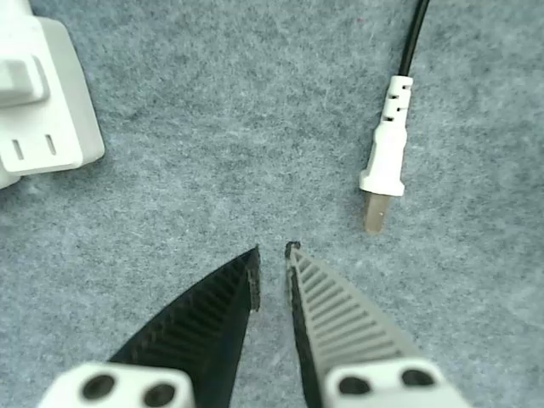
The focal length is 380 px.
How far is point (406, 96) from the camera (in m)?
0.126
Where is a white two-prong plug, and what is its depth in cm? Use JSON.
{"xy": [387, 153], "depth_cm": 12.6}
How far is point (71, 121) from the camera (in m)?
0.126
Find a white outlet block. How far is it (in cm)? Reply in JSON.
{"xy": [42, 102], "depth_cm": 12.3}
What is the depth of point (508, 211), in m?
0.148
